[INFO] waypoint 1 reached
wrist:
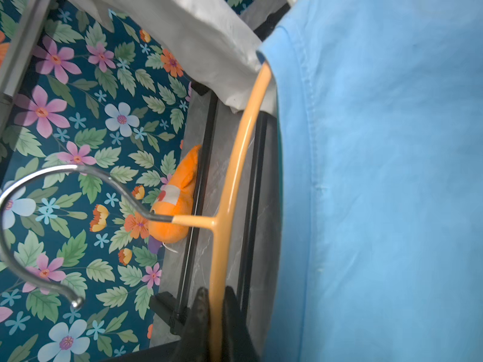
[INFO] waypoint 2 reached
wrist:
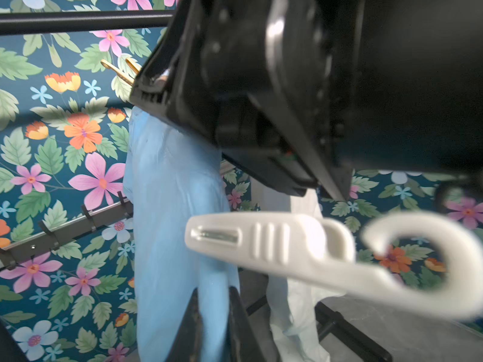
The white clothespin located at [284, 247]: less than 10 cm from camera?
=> yes
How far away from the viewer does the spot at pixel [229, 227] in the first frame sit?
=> approx. 8.3 cm
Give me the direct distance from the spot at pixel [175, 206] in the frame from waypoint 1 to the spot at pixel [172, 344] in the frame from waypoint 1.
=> approx. 21.9 cm
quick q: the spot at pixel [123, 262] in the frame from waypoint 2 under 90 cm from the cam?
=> yes
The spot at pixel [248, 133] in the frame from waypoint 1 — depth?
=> approx. 8.1 cm
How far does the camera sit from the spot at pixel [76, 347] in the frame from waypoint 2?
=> approx. 47.0 cm
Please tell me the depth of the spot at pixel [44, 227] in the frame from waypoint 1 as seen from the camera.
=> approx. 37.9 cm
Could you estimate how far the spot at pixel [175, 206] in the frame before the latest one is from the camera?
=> approx. 40.8 cm
